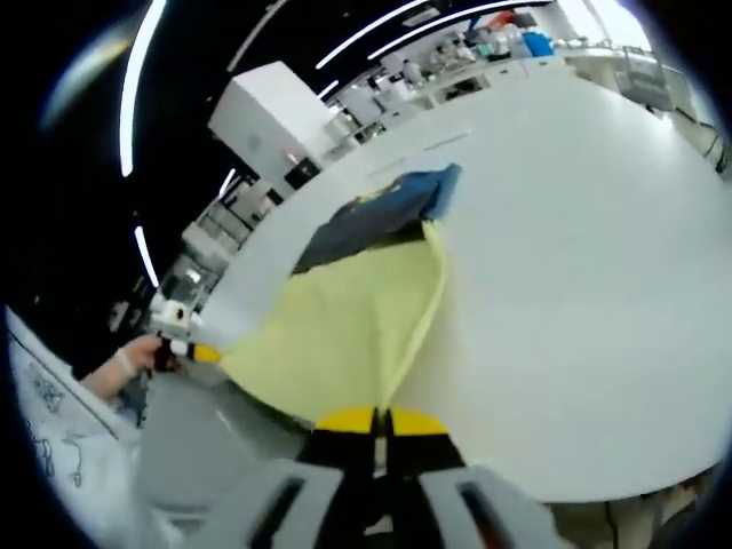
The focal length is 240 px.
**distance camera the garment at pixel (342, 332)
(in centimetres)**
about 23.3 cm

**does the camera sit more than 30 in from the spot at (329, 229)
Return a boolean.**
false

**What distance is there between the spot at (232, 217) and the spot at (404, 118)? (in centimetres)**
about 556.4 cm

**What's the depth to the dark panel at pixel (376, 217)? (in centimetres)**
about 36.3 cm

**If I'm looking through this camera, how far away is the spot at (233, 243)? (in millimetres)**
about 5535 mm

